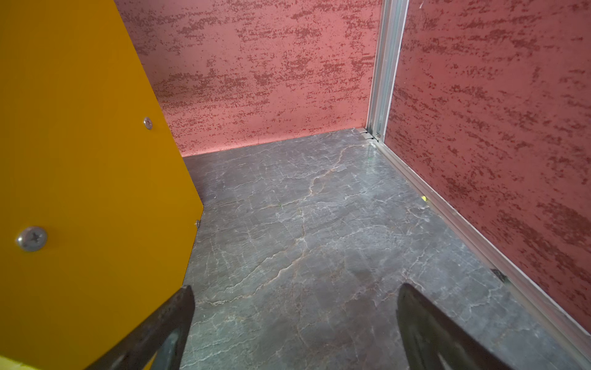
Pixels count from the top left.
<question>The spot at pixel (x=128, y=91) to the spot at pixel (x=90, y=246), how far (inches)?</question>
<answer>~4.7 inches</answer>
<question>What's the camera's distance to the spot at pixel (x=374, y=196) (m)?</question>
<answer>~0.298 metres</answer>
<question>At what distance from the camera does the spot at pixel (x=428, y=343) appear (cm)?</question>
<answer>~6.9 centimetres</answer>
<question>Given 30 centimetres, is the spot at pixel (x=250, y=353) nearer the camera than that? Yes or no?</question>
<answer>yes</answer>
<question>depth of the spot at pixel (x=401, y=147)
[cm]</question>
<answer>~42.7 centimetres</answer>
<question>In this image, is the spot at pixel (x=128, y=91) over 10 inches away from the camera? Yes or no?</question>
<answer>no</answer>
